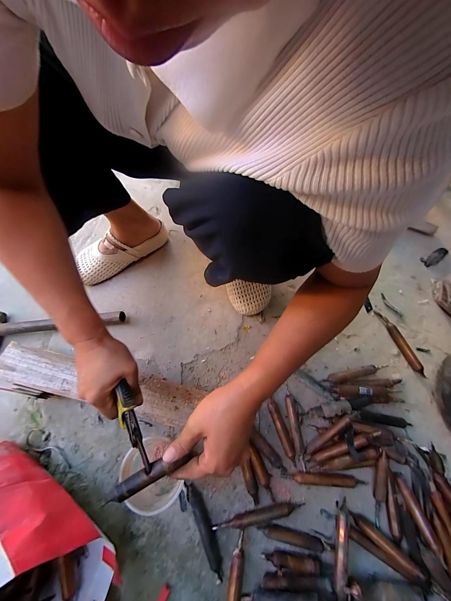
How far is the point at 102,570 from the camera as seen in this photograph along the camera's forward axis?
0.369 m

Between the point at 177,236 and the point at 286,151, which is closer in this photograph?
the point at 286,151

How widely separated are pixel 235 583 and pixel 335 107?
59.4 cm

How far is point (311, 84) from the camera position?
13.0 centimetres

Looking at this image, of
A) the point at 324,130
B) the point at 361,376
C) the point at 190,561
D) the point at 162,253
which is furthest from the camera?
the point at 162,253

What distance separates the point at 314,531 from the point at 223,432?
331 millimetres

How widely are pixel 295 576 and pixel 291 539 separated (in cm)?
4.1

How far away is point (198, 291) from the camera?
584 millimetres

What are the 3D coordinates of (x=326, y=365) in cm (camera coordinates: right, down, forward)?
(21.9, 14.1, 52.3)

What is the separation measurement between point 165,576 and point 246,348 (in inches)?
15.49

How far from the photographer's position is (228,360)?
52.7cm

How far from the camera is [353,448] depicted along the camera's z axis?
0.422 meters

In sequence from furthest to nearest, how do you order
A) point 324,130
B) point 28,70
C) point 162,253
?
point 162,253 > point 28,70 > point 324,130

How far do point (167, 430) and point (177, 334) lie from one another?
0.624 ft

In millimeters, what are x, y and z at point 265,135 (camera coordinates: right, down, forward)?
(27, -111, 162)

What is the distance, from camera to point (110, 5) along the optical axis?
0.199 ft

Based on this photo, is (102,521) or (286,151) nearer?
(286,151)

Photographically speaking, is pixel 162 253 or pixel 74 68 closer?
pixel 74 68

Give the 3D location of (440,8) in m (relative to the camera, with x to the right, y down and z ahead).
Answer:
(0.085, -0.116, 0.096)

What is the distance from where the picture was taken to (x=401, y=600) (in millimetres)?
348

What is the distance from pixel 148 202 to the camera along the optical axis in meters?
0.728

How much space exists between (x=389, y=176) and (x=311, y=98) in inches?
2.44

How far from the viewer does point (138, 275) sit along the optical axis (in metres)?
0.611
